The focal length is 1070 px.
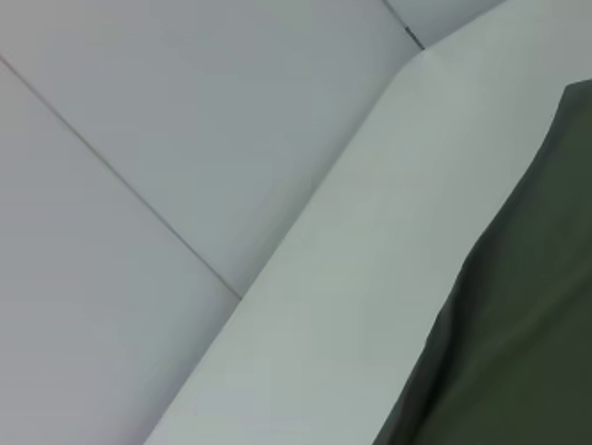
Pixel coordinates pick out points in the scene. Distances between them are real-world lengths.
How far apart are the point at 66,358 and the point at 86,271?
0.076 meters

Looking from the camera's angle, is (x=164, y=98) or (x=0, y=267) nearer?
(x=0, y=267)

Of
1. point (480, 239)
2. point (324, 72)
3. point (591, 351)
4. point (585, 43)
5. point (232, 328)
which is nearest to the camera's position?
point (591, 351)

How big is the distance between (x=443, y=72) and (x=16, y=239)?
43.6 centimetres

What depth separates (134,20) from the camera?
0.991 meters

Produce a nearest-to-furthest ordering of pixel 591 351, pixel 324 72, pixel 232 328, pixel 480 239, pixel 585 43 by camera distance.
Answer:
1. pixel 591 351
2. pixel 480 239
3. pixel 585 43
4. pixel 232 328
5. pixel 324 72

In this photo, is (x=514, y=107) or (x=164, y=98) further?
(x=164, y=98)

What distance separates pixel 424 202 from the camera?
81.8 centimetres

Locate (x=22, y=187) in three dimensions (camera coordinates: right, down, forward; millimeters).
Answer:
(-224, -28, 893)

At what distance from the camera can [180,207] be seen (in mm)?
985

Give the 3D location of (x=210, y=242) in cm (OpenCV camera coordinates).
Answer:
(-7.9, 1.9, 99.7)

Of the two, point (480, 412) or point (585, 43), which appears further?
point (585, 43)

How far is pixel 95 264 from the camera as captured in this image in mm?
920

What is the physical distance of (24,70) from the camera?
2.999 feet

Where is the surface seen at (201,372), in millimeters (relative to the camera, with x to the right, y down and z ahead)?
(-80, 127, 908)

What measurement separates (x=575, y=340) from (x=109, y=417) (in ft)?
1.610

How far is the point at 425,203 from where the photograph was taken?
0.812 meters

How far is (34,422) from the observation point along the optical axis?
857 mm

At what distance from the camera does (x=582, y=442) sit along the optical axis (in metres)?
0.451

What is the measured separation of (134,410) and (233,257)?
0.587 ft

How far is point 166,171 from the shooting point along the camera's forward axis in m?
0.983

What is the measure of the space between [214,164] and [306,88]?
14.6cm
